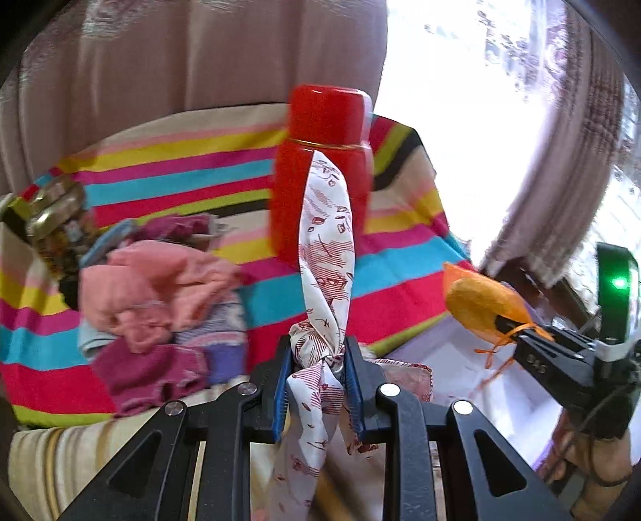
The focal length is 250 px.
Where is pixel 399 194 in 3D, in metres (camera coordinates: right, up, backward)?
(0.176, 0.172, -0.483)

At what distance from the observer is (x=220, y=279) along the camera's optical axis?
25.5 centimetres

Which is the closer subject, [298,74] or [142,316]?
[142,316]

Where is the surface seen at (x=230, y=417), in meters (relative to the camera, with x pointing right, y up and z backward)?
(-0.026, -0.043, -0.062)

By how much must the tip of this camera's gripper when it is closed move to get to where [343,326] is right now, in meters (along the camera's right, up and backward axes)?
(0.012, 0.013, 0.024)

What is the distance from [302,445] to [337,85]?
2.378 ft

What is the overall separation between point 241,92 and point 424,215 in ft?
1.745

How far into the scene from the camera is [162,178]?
47.1cm

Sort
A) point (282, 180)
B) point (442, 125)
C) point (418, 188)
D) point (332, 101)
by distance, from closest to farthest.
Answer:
point (332, 101), point (282, 180), point (418, 188), point (442, 125)

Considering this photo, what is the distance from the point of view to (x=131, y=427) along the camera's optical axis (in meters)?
0.136

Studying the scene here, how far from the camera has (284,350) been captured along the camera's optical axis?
10.3 centimetres

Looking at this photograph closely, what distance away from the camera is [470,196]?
106.6 centimetres

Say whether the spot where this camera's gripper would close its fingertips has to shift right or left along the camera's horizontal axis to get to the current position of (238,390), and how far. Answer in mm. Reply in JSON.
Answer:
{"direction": "left", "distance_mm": 26}

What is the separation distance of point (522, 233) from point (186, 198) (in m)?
1.408

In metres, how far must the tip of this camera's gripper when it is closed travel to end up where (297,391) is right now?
0.045

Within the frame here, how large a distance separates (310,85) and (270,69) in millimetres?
432

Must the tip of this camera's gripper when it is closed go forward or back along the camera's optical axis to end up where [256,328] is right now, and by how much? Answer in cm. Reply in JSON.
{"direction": "forward", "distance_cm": 13.6}

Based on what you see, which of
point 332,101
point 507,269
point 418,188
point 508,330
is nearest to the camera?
point 508,330

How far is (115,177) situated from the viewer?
41.6cm

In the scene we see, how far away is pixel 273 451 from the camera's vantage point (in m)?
0.172

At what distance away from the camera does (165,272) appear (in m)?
0.237

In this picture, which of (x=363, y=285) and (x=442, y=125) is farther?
(x=442, y=125)

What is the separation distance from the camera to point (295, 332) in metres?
0.112

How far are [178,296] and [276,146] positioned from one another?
0.497 metres

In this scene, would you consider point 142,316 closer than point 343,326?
No

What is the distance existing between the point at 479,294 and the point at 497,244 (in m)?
1.113

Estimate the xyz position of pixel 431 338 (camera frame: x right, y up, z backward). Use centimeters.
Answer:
(14.0, -7.6, -27.0)
